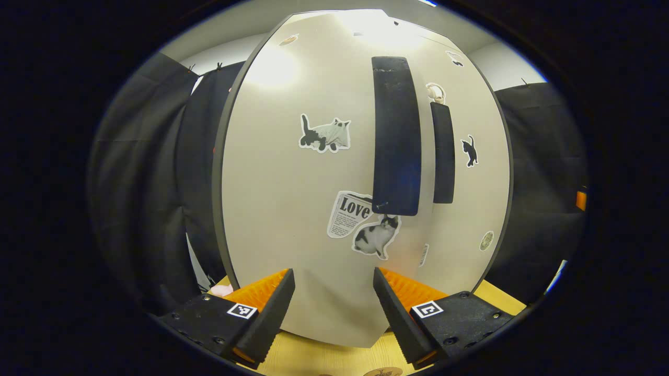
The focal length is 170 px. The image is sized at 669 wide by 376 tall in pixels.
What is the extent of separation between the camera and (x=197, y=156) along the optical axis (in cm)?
60.2

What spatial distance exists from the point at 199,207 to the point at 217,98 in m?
0.651

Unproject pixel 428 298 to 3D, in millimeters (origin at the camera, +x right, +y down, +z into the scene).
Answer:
(63, 82, 76)

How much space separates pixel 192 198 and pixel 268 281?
2.616ft

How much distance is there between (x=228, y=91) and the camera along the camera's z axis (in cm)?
59.4

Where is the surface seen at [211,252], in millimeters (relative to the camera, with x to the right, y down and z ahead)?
(-627, 361, 639)

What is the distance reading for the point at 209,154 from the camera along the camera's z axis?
620 mm

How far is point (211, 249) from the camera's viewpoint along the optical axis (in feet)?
2.096

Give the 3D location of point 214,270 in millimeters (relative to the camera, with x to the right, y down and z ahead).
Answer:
(-648, 491, 640)

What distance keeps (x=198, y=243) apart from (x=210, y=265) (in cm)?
15.3

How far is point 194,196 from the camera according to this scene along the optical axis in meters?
0.603

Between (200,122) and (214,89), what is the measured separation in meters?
0.262

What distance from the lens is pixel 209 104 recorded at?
0.598 meters

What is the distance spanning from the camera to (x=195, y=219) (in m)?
0.606

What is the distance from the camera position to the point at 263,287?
0.102m

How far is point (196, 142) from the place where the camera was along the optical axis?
59.2 centimetres
